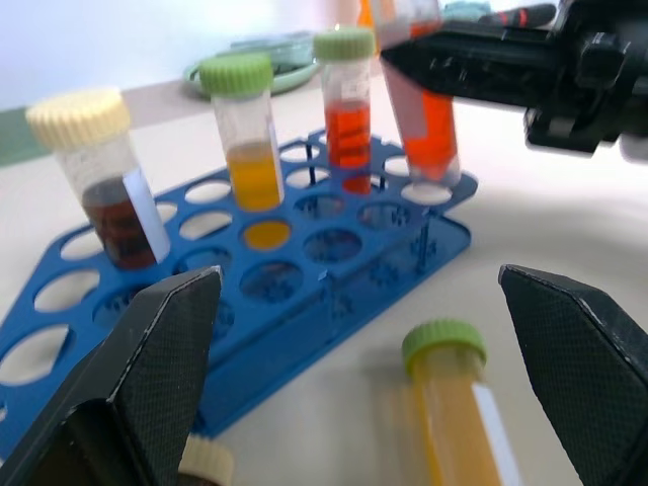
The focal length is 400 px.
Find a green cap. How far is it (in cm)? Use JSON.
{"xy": [228, 75], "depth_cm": 17.7}
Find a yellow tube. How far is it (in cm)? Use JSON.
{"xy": [469, 453], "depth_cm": 12.9}
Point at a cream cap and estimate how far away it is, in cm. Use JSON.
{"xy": [79, 118], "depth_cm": 14.7}
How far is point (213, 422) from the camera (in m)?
0.164
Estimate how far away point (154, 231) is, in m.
0.186
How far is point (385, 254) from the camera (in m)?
0.191
